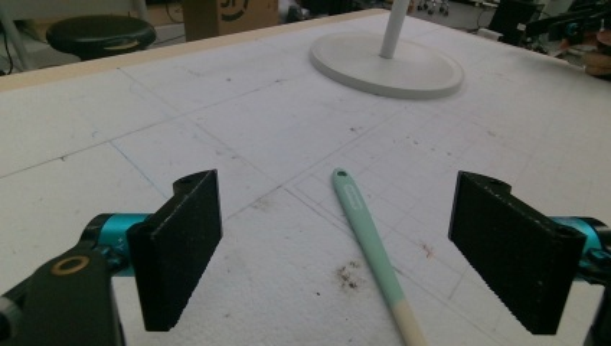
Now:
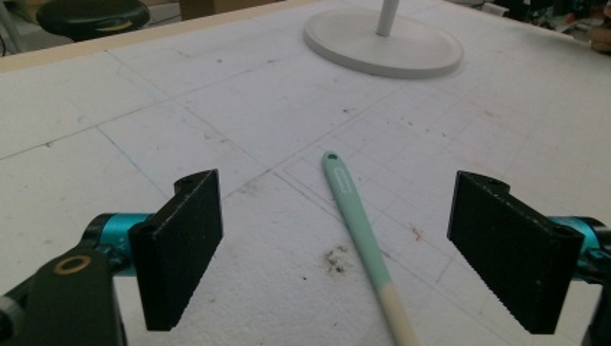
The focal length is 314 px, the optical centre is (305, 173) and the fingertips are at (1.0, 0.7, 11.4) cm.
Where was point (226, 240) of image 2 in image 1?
[239, 253]
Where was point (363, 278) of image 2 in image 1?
[376, 294]
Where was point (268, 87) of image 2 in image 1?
[277, 105]
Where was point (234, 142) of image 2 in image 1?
[245, 158]
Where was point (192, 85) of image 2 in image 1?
[203, 103]
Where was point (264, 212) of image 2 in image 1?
[276, 227]
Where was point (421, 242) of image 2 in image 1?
[432, 259]
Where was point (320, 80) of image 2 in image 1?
[327, 99]
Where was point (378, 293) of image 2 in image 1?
[392, 309]
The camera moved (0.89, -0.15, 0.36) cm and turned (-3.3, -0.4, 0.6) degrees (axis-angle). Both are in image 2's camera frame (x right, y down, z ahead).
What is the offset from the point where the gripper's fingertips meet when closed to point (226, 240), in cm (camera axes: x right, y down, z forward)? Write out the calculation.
In image 1: (239, 253)
Lens distortion: small
Without the rotation = (239, 253) rotated by (3.3, 0.4, -0.6) degrees = (243, 235)
Shift in x = 243 - 226 = 17 px
Pixels from centre = 243 - 305 = -62 px
Depth = (focal length · move right - pixels from centre · move ahead) / shift = (314 · 0.89 - (-62) · 0.36) / 17 = (279.46 - (-22.32)) / 17 = 301.78 / 17 = 17.8 cm
Right of the camera = (x - centre x) · depth / focal length = (226 - 305) · 17.8 / 314 = -4.5 cm
Down from the camera = (y - centre y) · depth / focal length = (240 - 173) · 17.8 / 314 = 3.8 cm
Offset = (right, down, depth) - fingertips = (-4.5, 3.8, 17.8) - (1.0, 0.7, 11.4) = (-5.5, 3.1, 6.4) cm
Between the fingers? no
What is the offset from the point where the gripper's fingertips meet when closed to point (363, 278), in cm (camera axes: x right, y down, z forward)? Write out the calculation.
In image 1: (376, 294)
Lens distortion: small
Without the rotation = (376, 294) rotated by (3.3, 0.4, -0.6) degrees = (378, 273)
Shift in x = 378 - 363 = 15 px
Pixels from centre = 378 - 305 = 73 px
Depth = (focal length · move right - pixels from centre · move ahead) / shift = (314 · 0.89 - 73 · 0.36) / 15 = (279.46 - 26.28) / 15 = 253.18 / 15 = 16.9 cm
Right of the camera = (x - centre x) · depth / focal length = (363 - 305) · 16.9 / 314 = 3.1 cm
Down from the camera = (y - centre y) · depth / focal length = (278 - 173) · 16.9 / 314 = 5.7 cm
Offset = (right, down, depth) - fingertips = (3.1, 5.7, 16.9) - (1.0, 0.7, 11.4) = (2.1, 5.0, 5.5) cm
Between the fingers? no
